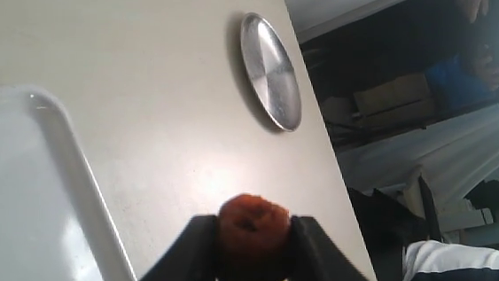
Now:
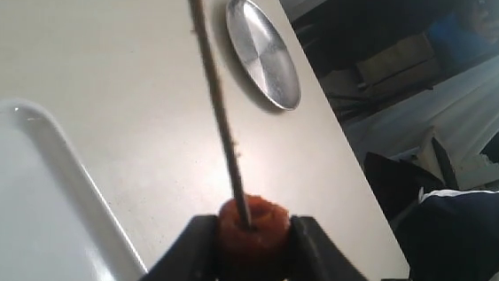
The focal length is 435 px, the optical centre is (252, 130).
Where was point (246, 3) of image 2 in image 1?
[261, 21]
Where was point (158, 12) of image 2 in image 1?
[176, 19]
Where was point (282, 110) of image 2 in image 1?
[282, 130]
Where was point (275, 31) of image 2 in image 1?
[284, 52]
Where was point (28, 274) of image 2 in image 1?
[19, 261]
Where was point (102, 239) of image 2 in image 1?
[94, 236]
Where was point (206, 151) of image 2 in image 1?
[204, 161]
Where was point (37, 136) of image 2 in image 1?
[46, 125]
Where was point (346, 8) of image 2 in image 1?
[353, 38]
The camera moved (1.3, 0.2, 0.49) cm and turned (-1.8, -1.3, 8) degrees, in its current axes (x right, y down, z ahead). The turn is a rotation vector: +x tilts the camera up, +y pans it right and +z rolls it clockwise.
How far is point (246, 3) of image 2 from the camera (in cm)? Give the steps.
Same point in image 1: (261, 21)
Lens distortion: small
With the camera's turn undone = (261, 21) rotated by (1.8, 1.3, -8) degrees = (255, 5)
Parallax in x = 255 - 246 = 9 px, too small to triangulate
Depth ≈ 70.7 cm
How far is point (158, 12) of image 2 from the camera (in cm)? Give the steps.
Same point in image 1: (176, 19)
Lens distortion: small
With the camera's turn undone = (176, 19) rotated by (1.8, 1.3, -8) degrees = (170, 16)
Parallax in x = 170 - 158 = 12 px
Pixels from centre = 170 - 252 = -82 px
Depth = (focal length · move right - pixels from centre · move ahead) / parallax = (435 · 1.3 - (-82) · 0.49) / 12 = (565.5 - (-40.18)) / 12 = 605.68 / 12 = 50.5 cm
